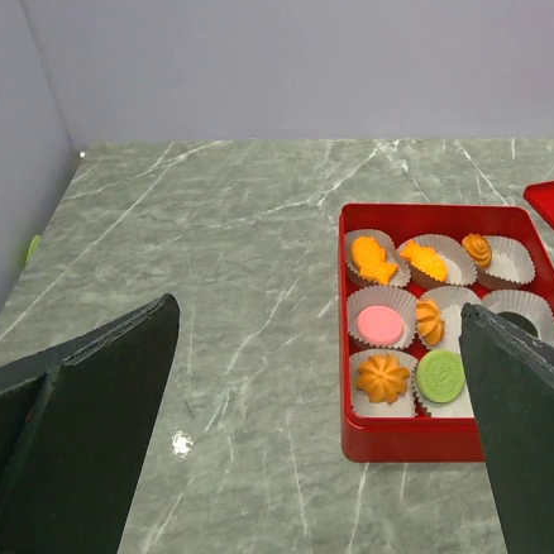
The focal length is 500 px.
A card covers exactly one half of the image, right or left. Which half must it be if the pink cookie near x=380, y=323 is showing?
left
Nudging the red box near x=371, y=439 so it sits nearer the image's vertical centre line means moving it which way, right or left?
left
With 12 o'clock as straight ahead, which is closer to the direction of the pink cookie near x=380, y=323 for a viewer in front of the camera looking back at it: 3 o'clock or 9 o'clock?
9 o'clock
